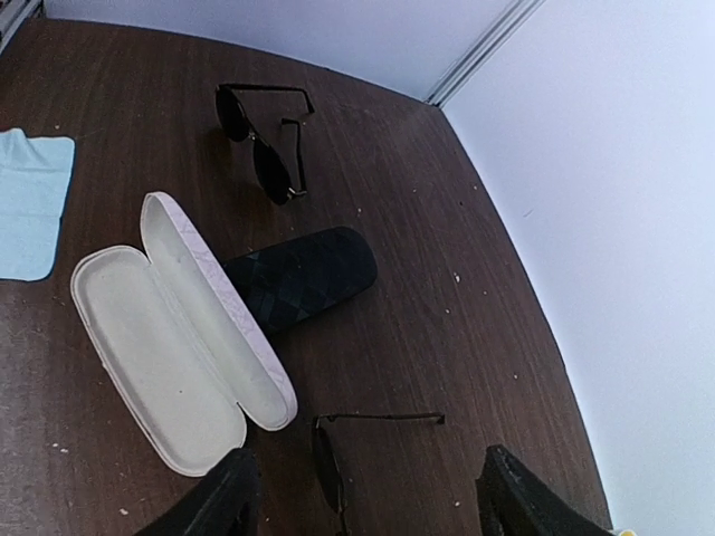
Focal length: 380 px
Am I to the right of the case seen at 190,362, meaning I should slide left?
yes

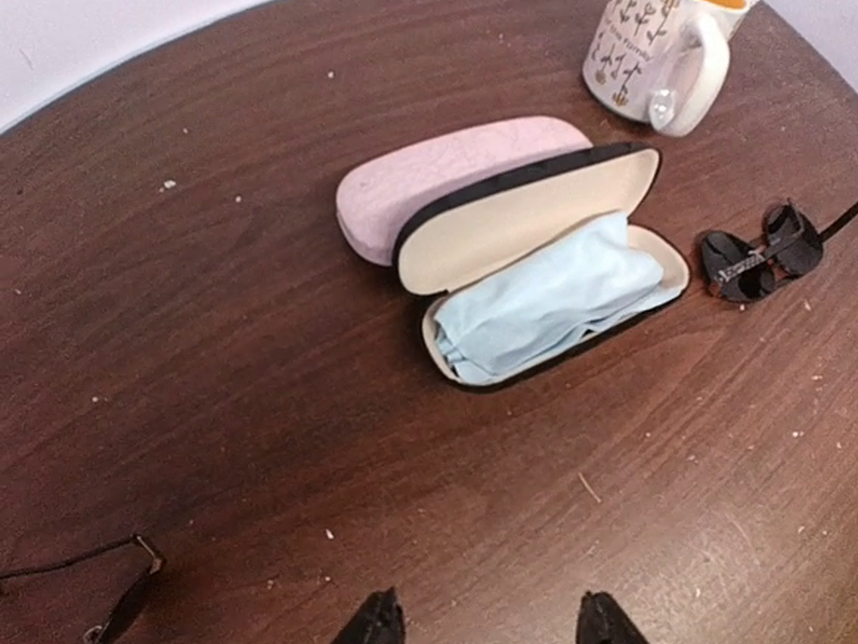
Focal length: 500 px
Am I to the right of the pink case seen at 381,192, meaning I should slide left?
yes

